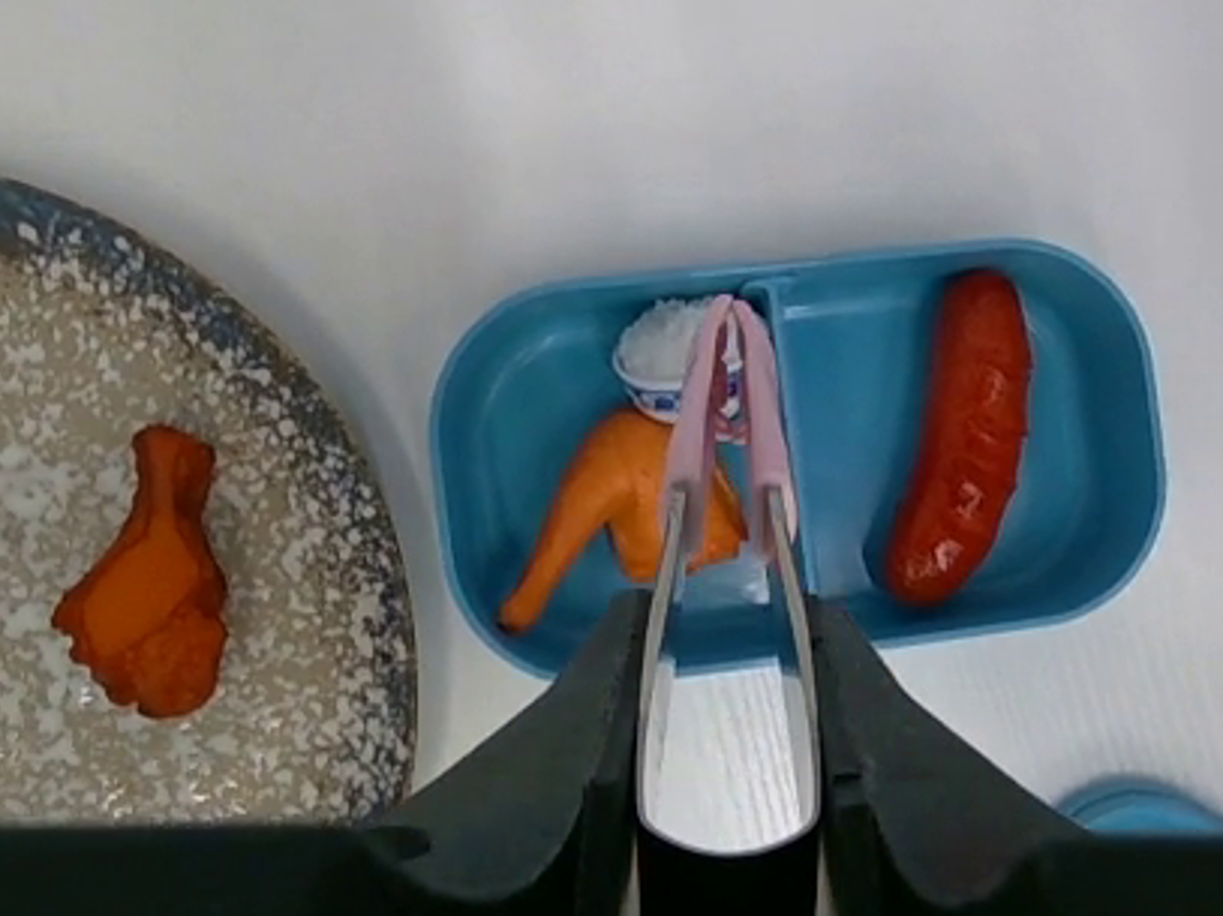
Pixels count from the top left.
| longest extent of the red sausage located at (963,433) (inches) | 3.7 |
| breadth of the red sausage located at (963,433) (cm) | 2.9 |
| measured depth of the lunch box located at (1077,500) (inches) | 13.8 |
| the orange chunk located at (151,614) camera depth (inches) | 11.3 |
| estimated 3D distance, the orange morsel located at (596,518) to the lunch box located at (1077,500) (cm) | 14.4 |
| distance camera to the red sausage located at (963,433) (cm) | 32.0 |
